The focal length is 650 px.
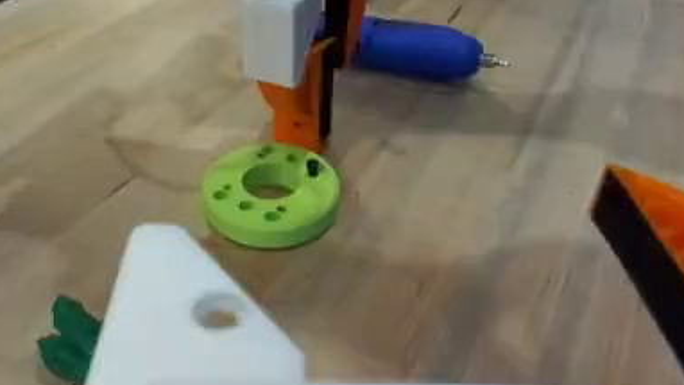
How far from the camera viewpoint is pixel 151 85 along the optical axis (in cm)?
54.6

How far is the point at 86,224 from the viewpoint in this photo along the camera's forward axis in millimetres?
409

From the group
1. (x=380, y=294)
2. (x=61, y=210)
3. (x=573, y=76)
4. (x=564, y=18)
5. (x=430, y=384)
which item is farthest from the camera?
(x=564, y=18)

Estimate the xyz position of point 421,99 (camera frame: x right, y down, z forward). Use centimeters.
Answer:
(6.7, -7.9, 55.2)

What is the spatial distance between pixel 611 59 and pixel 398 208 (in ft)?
1.041

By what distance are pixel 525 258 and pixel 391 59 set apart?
22.5 centimetres

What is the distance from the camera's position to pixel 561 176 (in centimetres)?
48.0

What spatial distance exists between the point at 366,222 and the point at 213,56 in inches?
10.09

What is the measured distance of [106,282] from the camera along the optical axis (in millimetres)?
374

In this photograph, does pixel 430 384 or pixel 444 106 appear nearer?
pixel 430 384

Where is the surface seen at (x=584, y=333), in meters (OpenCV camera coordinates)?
(0.132, 0.077, 0.371)

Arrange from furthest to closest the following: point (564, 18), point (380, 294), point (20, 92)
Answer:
point (564, 18) → point (20, 92) → point (380, 294)

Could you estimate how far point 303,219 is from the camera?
0.397m

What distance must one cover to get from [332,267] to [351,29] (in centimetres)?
15.8

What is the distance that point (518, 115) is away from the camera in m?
0.541

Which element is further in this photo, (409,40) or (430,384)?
(409,40)

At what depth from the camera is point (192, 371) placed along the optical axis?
0.391ft

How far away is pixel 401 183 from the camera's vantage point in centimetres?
46.2

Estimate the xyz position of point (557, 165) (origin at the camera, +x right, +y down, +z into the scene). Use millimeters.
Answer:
(158, -20, 492)

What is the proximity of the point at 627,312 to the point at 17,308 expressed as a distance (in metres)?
0.342

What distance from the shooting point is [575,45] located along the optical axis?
64.8 cm

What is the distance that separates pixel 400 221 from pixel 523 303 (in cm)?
9.2

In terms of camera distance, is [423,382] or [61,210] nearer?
[423,382]
